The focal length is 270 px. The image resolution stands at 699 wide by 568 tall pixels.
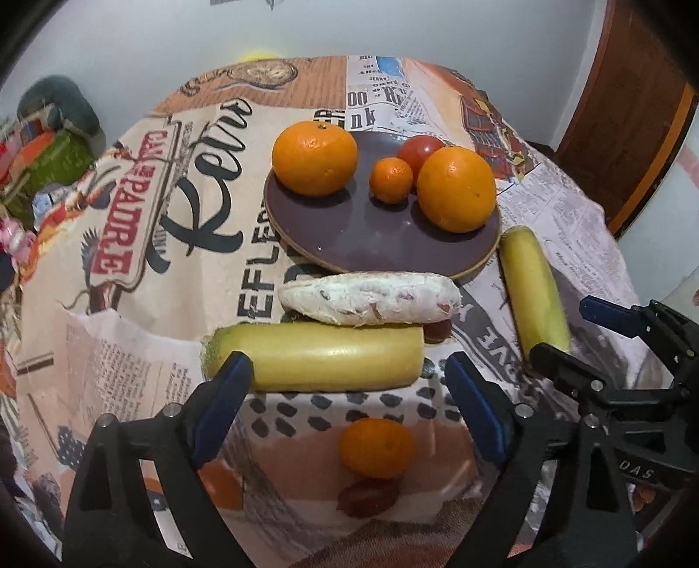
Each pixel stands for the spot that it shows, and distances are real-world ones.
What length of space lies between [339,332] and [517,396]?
4.63 inches

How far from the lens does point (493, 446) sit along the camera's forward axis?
0.060 m

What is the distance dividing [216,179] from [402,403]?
0.238 m

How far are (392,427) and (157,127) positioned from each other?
44.9 centimetres

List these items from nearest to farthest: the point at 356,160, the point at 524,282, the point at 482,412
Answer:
1. the point at 482,412
2. the point at 524,282
3. the point at 356,160

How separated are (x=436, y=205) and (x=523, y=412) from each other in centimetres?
14.2

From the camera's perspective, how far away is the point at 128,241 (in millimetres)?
176

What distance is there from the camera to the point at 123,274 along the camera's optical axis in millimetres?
161

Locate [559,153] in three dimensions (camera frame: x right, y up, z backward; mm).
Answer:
(1656, 1017, -1464)

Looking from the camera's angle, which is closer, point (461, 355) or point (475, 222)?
point (461, 355)

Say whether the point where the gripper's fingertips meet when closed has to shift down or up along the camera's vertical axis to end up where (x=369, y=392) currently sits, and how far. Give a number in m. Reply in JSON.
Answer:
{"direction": "down", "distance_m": 0.025}

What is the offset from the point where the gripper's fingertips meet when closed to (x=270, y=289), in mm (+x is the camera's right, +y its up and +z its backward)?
(-51, 30, -37)

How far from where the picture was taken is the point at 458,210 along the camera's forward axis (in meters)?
0.167

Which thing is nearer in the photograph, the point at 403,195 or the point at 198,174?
the point at 403,195

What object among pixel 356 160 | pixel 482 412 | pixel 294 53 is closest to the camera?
pixel 482 412

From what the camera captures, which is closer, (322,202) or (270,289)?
(270,289)

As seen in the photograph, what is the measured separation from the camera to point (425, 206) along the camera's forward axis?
18.0 centimetres

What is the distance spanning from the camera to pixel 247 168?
0.234 m

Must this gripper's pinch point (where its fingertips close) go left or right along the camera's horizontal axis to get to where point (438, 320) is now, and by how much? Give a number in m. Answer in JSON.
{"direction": "right", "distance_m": 0.044}

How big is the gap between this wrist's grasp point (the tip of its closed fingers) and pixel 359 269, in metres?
0.054

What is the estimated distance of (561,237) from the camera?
0.216 m

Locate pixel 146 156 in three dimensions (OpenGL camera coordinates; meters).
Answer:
(-0.259, 0.159, -0.240)

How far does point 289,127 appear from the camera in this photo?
180mm

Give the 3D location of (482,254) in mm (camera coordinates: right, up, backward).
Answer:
(92, 19, -172)

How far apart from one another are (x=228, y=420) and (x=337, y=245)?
13.1 cm

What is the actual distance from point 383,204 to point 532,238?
0.125m

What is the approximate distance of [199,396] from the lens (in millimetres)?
73
